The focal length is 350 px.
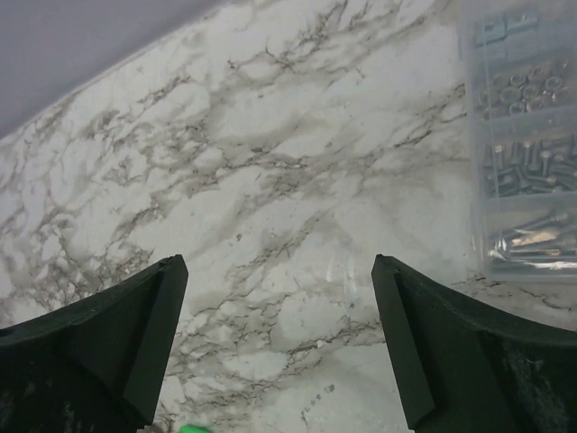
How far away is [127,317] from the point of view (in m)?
0.098

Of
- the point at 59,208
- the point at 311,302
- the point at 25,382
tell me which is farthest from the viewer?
the point at 59,208

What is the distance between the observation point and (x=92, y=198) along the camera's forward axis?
0.514 metres

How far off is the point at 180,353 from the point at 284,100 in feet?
0.962

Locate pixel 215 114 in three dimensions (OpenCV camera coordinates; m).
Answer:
(-0.088, -0.121, 0.408)

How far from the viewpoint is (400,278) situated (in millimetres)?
115

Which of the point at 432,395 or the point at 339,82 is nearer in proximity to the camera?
the point at 432,395

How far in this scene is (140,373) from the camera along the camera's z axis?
0.346 feet

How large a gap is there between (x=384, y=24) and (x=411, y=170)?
138 mm

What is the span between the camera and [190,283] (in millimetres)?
393

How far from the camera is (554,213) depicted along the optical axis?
22.9 centimetres

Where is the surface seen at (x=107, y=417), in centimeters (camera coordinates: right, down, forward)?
(-4.6, 5.0, 8.8)

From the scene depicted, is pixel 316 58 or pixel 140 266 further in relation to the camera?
pixel 140 266

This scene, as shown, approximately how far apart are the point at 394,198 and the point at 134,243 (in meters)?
0.331

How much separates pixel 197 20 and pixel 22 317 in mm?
540

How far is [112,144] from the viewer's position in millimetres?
506

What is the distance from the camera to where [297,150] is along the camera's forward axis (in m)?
0.345
